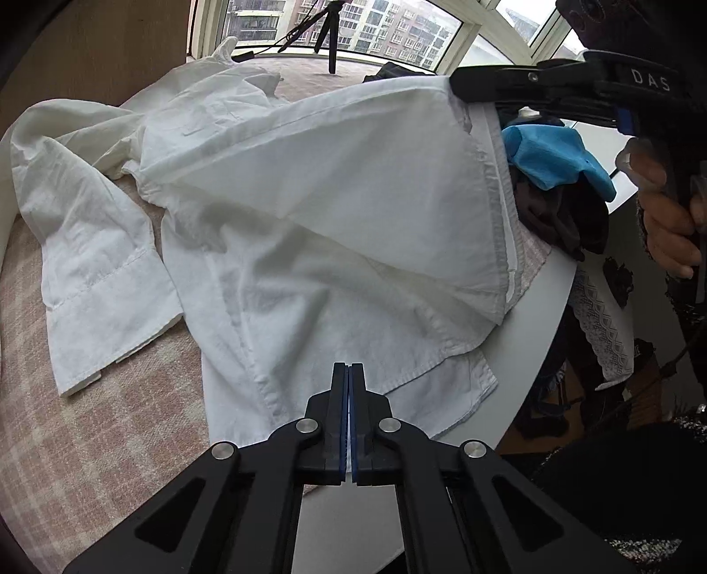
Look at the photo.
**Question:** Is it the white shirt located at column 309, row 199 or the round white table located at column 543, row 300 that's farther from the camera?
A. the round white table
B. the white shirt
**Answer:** A

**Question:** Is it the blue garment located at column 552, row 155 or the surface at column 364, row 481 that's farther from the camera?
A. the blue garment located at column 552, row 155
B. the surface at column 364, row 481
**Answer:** A

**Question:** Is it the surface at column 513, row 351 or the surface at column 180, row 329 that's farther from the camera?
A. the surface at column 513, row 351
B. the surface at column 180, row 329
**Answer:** A

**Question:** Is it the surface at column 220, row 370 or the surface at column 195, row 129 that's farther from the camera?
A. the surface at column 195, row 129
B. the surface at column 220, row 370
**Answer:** A

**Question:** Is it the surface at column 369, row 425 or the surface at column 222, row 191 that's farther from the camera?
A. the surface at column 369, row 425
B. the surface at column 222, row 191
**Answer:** B

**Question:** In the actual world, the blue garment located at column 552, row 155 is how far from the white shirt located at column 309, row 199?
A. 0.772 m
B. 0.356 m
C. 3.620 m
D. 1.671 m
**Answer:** B

